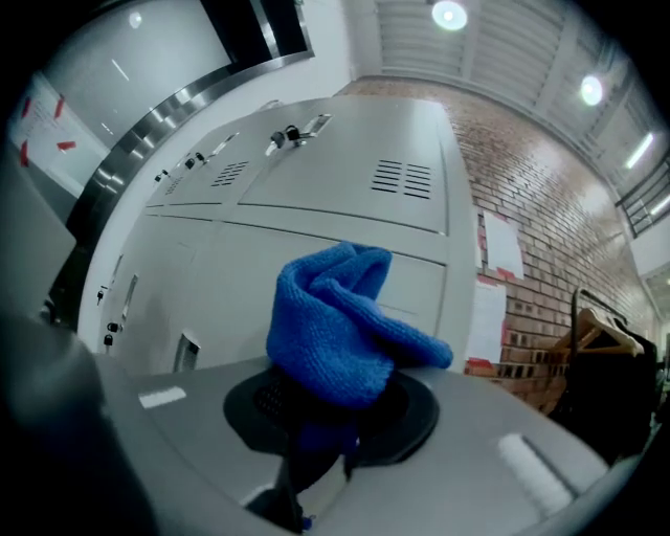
Assess if the spot at pixel (425,178) is at a larger distance from the camera than the spot near (335,324). (Y/N)
Y
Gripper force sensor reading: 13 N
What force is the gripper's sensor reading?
The gripper's force sensor reads 13 N.
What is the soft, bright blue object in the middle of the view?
A blue cloth
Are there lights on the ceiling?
Yes, there are lights on the ceiling.
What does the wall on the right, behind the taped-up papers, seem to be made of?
Brick
